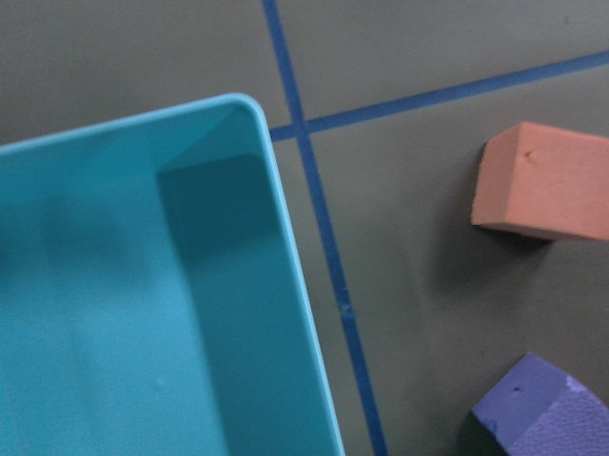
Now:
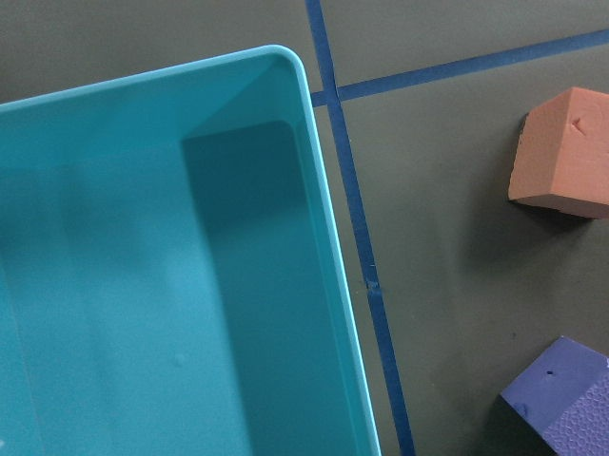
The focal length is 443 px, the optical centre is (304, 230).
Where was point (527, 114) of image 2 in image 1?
[486, 144]
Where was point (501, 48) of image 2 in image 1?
[460, 81]
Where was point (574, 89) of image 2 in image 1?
[523, 124]
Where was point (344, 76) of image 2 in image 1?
[312, 110]
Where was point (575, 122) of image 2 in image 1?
[526, 154]
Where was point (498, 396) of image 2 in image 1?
[469, 413]
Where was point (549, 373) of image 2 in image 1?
[516, 390]
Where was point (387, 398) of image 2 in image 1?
[363, 418]
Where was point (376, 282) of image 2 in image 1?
[348, 305]
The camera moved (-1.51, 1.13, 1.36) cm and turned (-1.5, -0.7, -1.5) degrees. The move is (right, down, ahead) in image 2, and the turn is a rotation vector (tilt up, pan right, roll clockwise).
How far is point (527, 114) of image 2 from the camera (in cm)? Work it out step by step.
In image 1: (486, 144)
Lens distortion: small
Corrected for the turn = (486, 144) rotated by (1.5, 0.7, 1.5) degrees = (496, 136)
Disparity in x = 496 - 527 = -31 px
Pixels from centre = 496 - 304 = 192 px
Depth = (focal length * move right - pixels from centre * move ahead) / disparity = (443 * (-1.51) - 192 * 1.36) / (-31) = (-668.93 - 261.12) / (-31) = -930.05 / (-31) = 30.0 cm
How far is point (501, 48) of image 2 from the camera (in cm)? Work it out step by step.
In image 1: (460, 81)
Lens distortion: small
Corrected for the turn = (460, 81) rotated by (1.5, 0.7, 1.5) degrees = (472, 72)
Disparity in x = 472 - 501 = -29 px
Pixels from centre = 472 - 304 = 168 px
Depth = (focal length * move right - pixels from centre * move ahead) / disparity = (443 * (-1.51) - 168 * 1.36) / (-29) = (-668.93 - 228.48) / (-29) = -897.41 / (-29) = 30.9 cm
